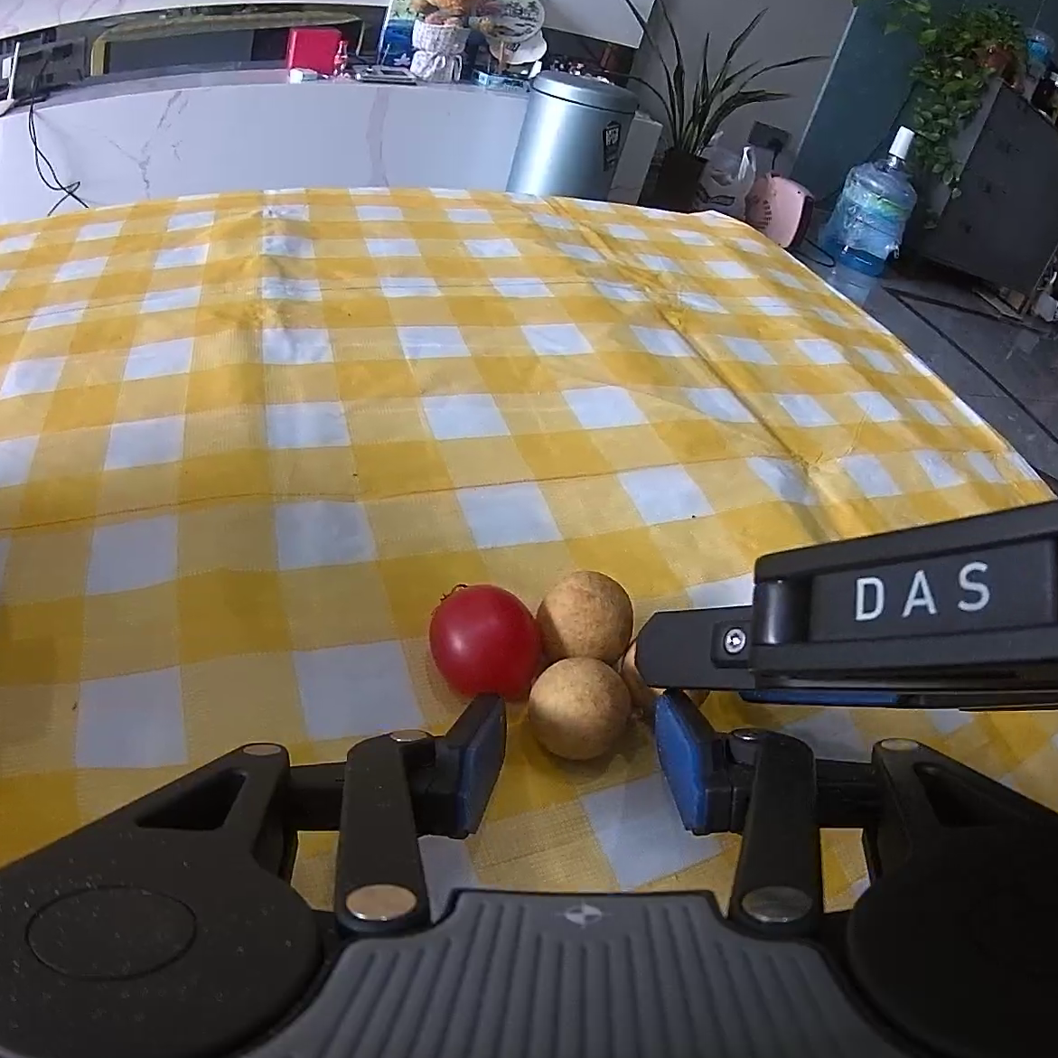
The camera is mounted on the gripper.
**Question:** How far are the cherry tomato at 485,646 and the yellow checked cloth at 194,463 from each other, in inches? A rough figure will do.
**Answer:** 5in

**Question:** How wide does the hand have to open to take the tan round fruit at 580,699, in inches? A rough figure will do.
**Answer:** 1in

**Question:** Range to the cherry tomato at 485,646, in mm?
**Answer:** 167mm

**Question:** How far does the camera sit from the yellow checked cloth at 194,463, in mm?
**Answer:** 205mm

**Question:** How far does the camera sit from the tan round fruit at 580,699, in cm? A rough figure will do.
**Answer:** 16cm

